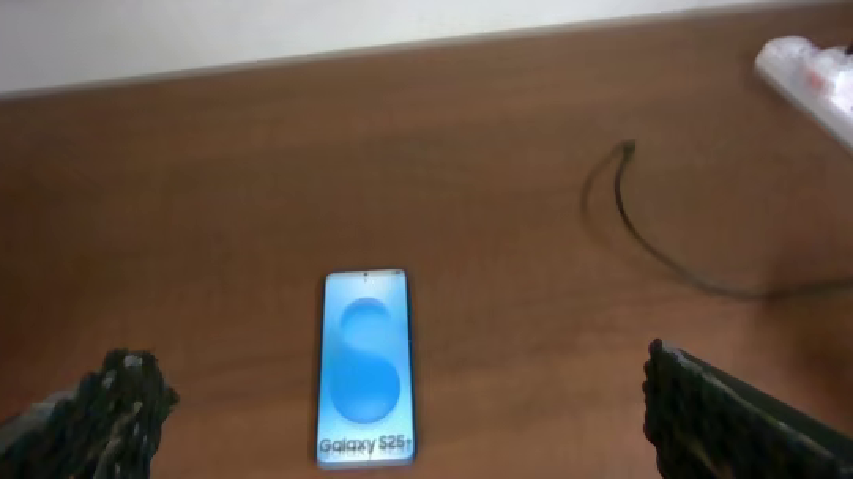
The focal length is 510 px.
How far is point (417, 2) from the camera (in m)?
0.62
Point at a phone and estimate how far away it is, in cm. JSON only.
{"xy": [368, 397], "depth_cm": 40.2}
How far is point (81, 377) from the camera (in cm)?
41.5
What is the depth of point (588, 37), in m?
0.67
